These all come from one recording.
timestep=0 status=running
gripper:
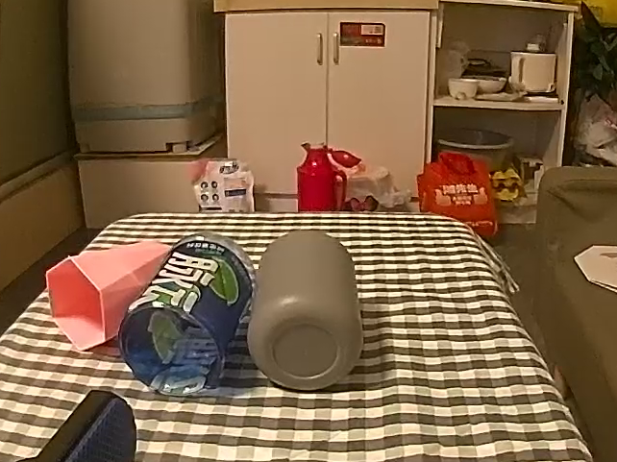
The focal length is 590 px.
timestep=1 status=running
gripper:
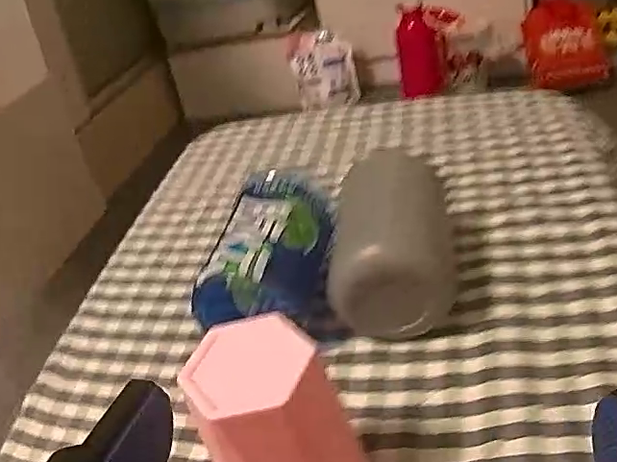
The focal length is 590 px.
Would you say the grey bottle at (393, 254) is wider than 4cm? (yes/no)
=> yes
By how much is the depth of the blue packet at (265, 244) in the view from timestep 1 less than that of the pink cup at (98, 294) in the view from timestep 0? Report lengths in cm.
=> 6.2cm
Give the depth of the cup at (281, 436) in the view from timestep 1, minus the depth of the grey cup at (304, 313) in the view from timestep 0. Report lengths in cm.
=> -14.1cm
